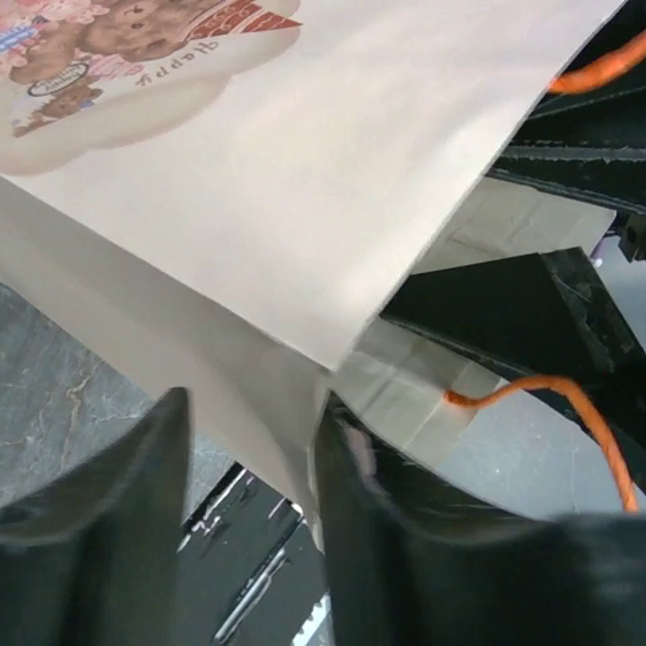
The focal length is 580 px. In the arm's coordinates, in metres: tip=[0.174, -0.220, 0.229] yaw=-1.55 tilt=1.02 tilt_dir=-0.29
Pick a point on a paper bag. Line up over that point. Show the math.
Paper bag: pixel (198, 164)
Spot straight below the gripper: (85, 377)
Offset right in the picture ≈ -0.023 m (as if seen from straight overhead; perspective puts the point's pixel right of the landing spot)
Offset up in the picture ≈ 0.050 m
Picture right, in the arm's axes = (cos(yaw), sin(yaw)) = (cos(-1.55), sin(-1.55)) = (0.021, -1.000)
Picture up, in the arm's axes = (-sin(yaw), cos(yaw)) = (1.000, 0.021)
Move = offset right × picture right + offset up × picture up = -0.023 × (0.021, -1.000) + 0.050 × (1.000, 0.021) = (0.050, 0.024) m
Goal = tip + move = (0.174, -0.220) + (0.050, 0.024) = (0.224, -0.196) m
Length of the move = √(0.050² + 0.024²) = 0.055 m
Lined up to begin with (within 0.02 m)? 0.055 ≥ 0.02, so no
